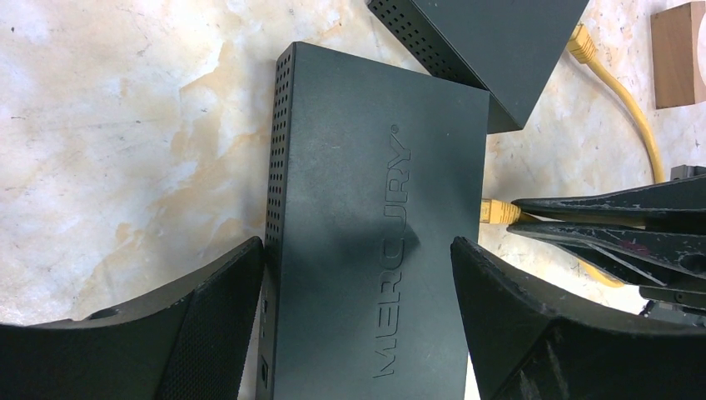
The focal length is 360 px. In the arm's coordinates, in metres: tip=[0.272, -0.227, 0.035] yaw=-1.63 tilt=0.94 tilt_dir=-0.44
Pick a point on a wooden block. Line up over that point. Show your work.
Wooden block: pixel (680, 87)
Where the gripper would land: (358, 246)
Error right in the picture ≈ 0.287 m
Error up in the picture ≈ 0.106 m
Picture right, in the arm's axes = (cos(yaw), sin(yaw)) = (cos(-1.63), sin(-1.63)) = (-0.059, -0.998)
Picture up, in the arm's axes = (-sin(yaw), cos(yaw)) = (0.998, -0.059)
Move = error right × picture right + error up × picture up = 0.287 × (-0.059, -0.998) + 0.106 × (0.998, -0.059) = (0.089, -0.293) m
Goal = tip + move = (0.272, -0.227) + (0.089, -0.293) = (0.361, -0.520) m
Distance to move = √(0.089² + (-0.293)²) = 0.306 m
Lined up before moving (within 0.02 m)? 0.306 ≥ 0.02, so no
